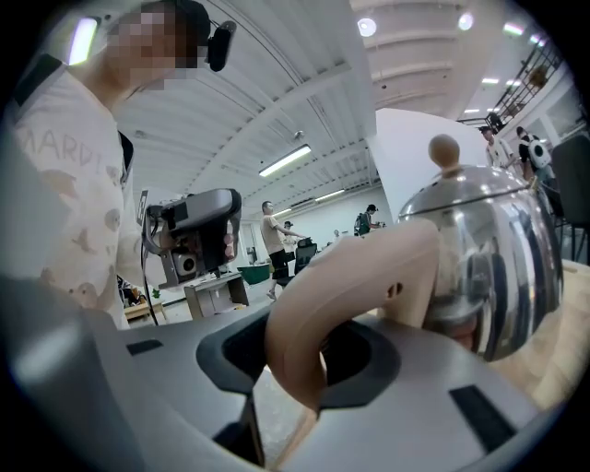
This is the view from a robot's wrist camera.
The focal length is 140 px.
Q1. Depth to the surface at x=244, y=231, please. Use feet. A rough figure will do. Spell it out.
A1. sixteen feet

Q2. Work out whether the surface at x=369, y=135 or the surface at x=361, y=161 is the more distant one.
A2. the surface at x=361, y=161

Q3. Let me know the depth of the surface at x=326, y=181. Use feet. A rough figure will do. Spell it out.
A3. fifteen feet

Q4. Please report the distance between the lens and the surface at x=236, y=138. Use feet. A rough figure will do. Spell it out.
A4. six feet

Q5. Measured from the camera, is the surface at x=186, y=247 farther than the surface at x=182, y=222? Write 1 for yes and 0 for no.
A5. 1

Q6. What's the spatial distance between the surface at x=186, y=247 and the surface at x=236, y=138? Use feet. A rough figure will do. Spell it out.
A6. eight feet

